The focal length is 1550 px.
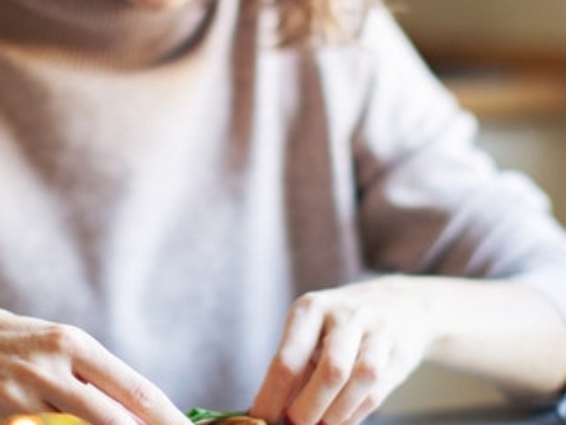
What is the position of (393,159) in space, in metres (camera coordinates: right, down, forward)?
(0.10, -0.05, 1.44)

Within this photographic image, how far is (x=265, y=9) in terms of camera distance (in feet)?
4.79

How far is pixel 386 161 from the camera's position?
144 centimetres

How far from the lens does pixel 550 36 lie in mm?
2249

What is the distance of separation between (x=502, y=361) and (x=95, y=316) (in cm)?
37

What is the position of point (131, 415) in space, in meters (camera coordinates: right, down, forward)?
(-0.09, 0.12, 0.91)

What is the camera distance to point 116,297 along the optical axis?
4.39 ft

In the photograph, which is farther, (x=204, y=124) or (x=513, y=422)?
(x=204, y=124)

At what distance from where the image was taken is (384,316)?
108cm

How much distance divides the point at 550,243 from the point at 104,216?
1.27 feet

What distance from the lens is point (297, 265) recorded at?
4.74 ft

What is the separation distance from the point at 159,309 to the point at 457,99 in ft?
2.63

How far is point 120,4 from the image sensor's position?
4.48 ft

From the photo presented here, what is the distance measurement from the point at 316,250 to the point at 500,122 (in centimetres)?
71

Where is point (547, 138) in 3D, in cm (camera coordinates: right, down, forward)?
(36, -10, 210)

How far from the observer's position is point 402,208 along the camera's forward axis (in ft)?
4.61

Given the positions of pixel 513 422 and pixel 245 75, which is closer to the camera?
pixel 513 422

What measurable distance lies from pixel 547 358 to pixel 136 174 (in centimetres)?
40

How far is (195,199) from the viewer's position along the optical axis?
141cm

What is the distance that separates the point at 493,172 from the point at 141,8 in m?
0.36

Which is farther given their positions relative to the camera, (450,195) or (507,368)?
(450,195)
